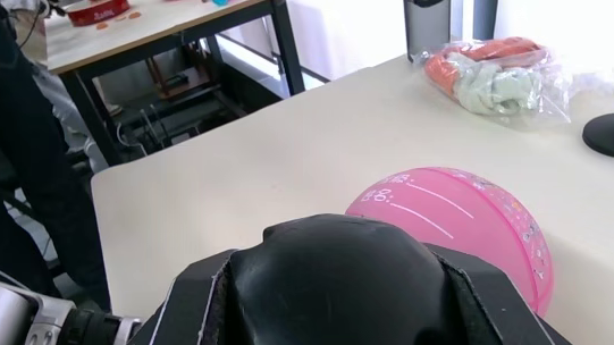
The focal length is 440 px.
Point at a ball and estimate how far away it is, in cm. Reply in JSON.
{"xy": [450, 208], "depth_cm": 31.5}
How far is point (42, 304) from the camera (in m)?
0.343
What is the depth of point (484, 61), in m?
0.691
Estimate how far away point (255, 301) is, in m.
0.072
